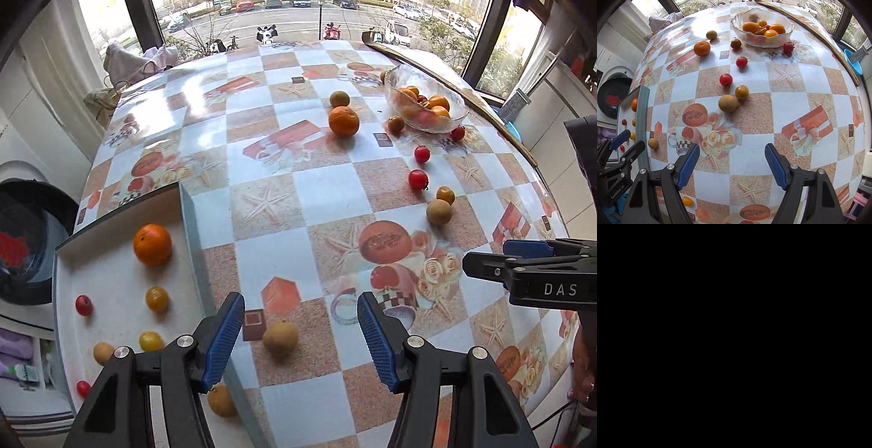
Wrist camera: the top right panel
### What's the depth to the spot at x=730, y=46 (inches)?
about 8 inches

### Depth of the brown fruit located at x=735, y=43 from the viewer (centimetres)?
about 17 centimetres

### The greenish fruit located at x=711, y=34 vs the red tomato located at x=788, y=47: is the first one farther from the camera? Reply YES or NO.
YES

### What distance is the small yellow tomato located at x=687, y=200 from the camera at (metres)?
about 0.14 metres

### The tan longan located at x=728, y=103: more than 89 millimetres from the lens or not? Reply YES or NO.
YES

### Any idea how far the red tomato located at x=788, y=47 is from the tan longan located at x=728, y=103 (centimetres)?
about 16 centimetres

